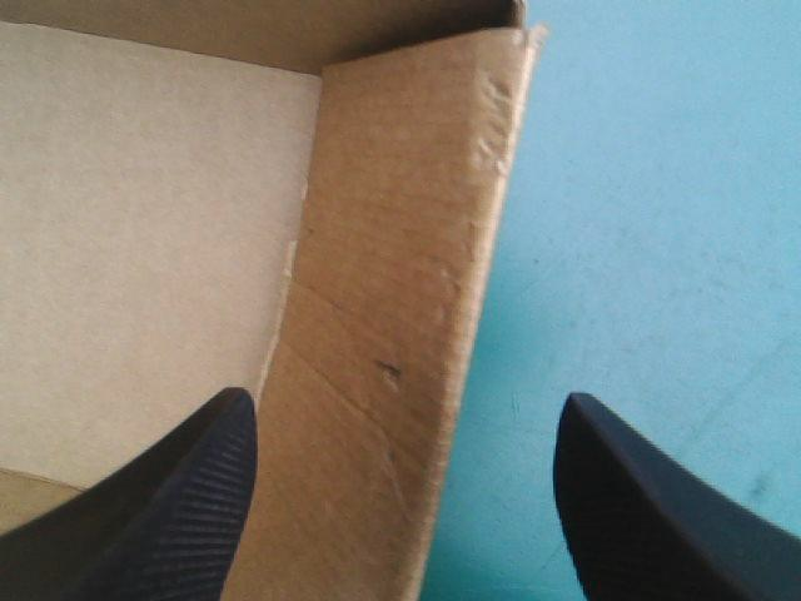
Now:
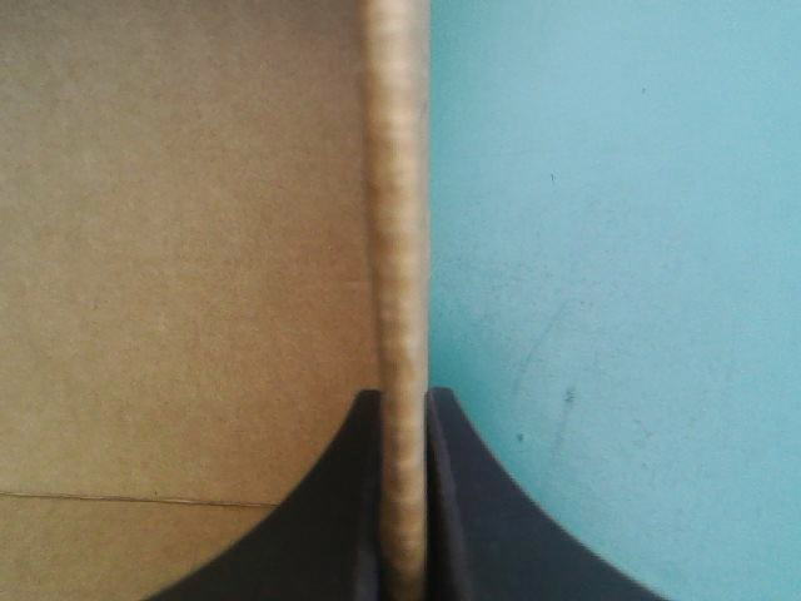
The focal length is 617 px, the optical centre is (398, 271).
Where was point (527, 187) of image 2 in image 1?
[779, 104]
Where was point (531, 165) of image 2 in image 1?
[795, 60]
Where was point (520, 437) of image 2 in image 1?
hidden
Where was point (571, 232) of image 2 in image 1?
out of view
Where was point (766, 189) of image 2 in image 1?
out of view
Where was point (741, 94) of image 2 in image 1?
out of view
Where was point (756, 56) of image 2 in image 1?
out of view
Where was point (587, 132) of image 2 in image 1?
out of view
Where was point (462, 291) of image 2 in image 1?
[618, 287]
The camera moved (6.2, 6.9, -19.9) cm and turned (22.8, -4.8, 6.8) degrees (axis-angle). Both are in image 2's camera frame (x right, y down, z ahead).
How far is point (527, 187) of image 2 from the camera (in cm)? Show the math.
Same point in image 1: (779, 104)
Lens distortion: small
Without the rotation = (779, 104) rotated by (-22.8, 4.8, -6.8) degrees = (828, 304)
Parallax in x = 828 - 527 = 301 px
Pixels from centre = 828 - 398 = 430 px
Depth = (focal length * move right - pixels from centre * move ahead) / parallax = (617 * 6.2 - 430 * (-19.9)) / 301 = (3825.4 - (-8557)) / 301 = 12382.4 / 301 = 41.1 cm
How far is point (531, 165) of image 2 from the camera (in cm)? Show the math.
Same point in image 1: (795, 60)
Lens distortion: small
Without the rotation = (795, 60) rotated by (-22.8, 4.8, -6.8) degrees = (828, 261)
Parallax in x = 828 - 531 = 297 px
Pixels from centre = 828 - 398 = 430 px
Depth = (focal length * move right - pixels from centre * move ahead) / parallax = (617 * 6.2 - 430 * (-19.9)) / 297 = (3825.4 - (-8557)) / 297 = 12382.4 / 297 = 41.7 cm
